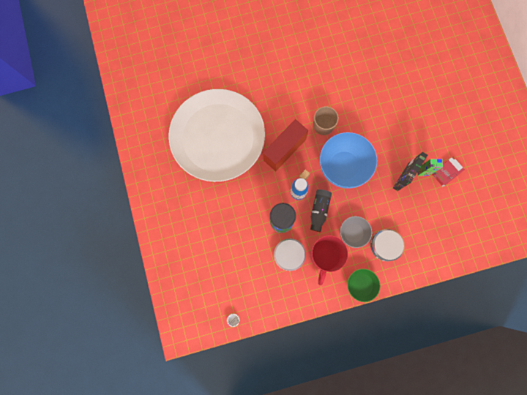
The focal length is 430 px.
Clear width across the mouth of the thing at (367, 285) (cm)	8.2
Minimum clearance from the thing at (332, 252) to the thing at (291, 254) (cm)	1.2
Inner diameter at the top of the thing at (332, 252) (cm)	8.8
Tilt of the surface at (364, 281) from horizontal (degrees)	0
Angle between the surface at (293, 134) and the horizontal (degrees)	0
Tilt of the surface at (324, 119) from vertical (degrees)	90
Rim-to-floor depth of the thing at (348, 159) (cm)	6.4
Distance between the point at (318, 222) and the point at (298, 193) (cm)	9.9
